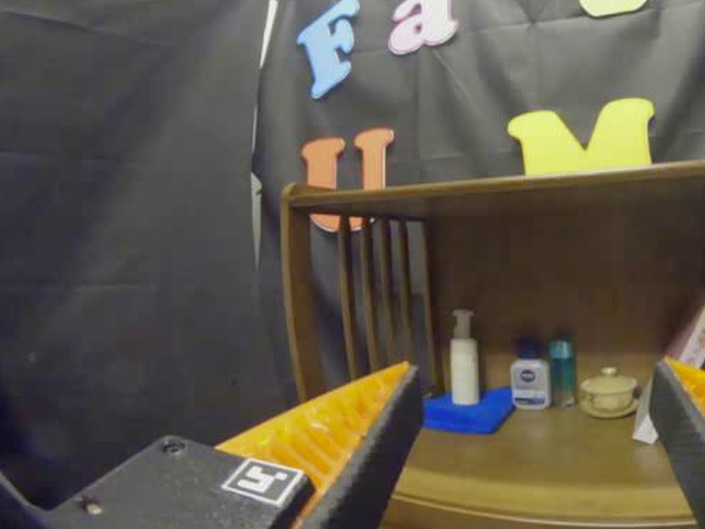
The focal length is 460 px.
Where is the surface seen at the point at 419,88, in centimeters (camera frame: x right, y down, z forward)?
(16.1, -55.1, 115.9)

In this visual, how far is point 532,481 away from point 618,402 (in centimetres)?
21.6

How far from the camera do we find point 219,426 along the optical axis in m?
1.243

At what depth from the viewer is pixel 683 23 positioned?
2.359 feet

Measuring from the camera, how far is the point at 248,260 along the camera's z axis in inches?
54.57

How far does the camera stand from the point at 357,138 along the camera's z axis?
4.189ft

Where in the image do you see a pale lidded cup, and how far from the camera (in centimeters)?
[608, 394], 55.6 centimeters

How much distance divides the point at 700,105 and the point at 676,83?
83 millimetres

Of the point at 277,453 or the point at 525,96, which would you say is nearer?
the point at 277,453

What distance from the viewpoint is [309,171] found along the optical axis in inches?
53.96

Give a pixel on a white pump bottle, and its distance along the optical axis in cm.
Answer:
(464,360), 72.1 cm

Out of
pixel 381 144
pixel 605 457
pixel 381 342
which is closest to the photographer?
pixel 605 457

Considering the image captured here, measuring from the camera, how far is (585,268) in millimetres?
632

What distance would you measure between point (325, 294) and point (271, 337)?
26.4 cm

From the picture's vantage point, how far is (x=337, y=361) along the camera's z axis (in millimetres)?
1331

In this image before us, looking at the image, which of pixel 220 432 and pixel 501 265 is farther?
pixel 220 432

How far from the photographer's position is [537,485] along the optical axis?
44.1cm

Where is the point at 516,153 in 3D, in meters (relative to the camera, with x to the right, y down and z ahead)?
(0.392, -0.310, 1.016)

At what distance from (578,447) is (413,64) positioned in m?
1.165

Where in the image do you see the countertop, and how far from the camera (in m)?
(547, 471), 0.468 m
